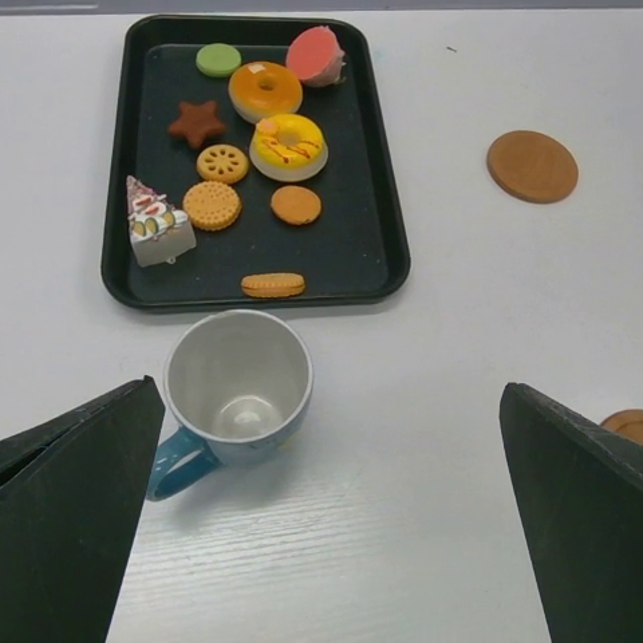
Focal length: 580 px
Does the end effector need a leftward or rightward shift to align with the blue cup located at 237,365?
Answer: Left
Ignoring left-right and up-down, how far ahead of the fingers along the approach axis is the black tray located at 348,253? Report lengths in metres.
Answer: Roughly 0.279 m
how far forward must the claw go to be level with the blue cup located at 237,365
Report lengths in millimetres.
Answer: Roughly 137 mm
